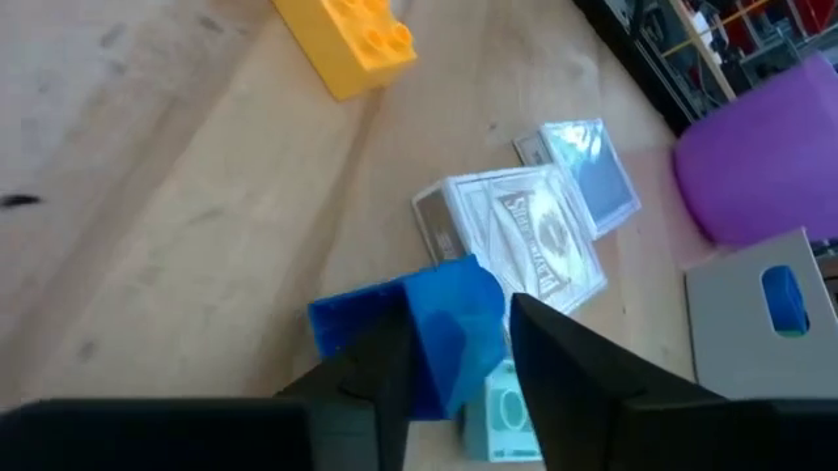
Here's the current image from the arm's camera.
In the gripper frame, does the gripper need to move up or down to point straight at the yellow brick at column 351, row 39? Up.
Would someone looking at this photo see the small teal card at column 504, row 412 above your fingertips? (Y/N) N.
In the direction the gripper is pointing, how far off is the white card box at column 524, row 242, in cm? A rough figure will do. 6 centimeters.
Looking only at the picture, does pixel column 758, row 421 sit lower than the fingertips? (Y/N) Y.
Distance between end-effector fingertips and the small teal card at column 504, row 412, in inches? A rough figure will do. 2 inches.
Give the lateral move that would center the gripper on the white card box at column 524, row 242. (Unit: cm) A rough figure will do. Right 3 centimeters.
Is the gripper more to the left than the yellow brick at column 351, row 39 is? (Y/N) N.
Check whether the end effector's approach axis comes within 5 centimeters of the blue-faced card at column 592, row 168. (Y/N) N.
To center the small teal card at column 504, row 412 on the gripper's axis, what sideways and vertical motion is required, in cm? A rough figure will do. Right 2 centimeters and down 5 centimeters.
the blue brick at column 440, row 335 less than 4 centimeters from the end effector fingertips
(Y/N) Y.
